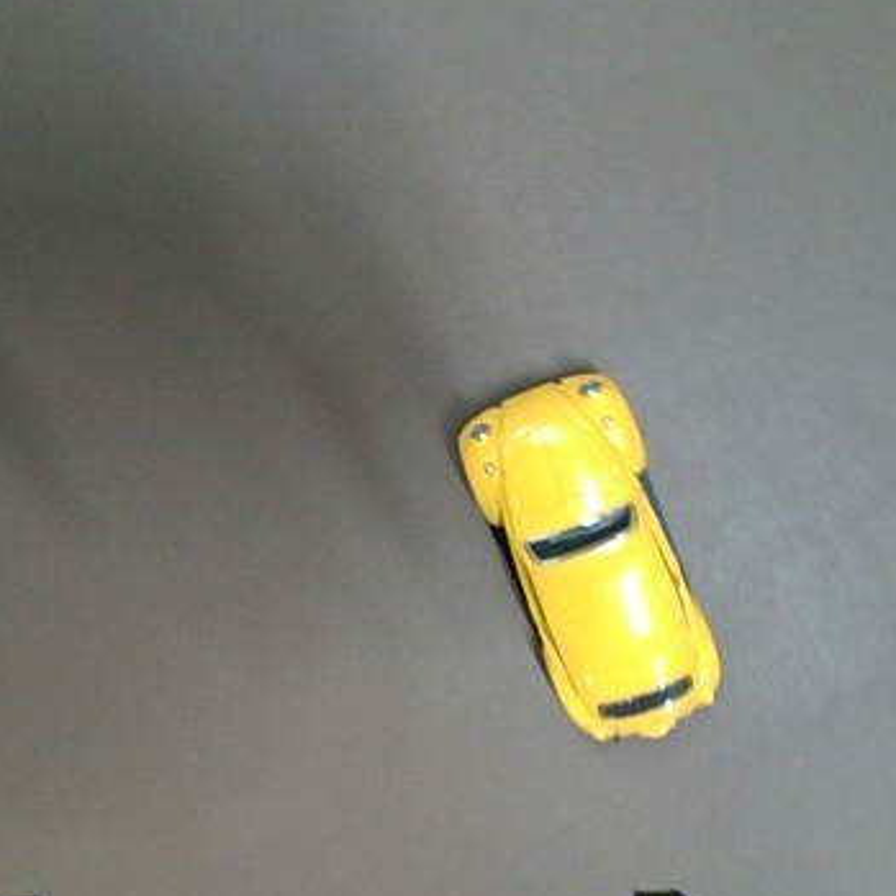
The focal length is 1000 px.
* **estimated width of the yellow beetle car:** 3.9cm.
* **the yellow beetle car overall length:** 9.5cm.
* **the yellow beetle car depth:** 24.1cm.
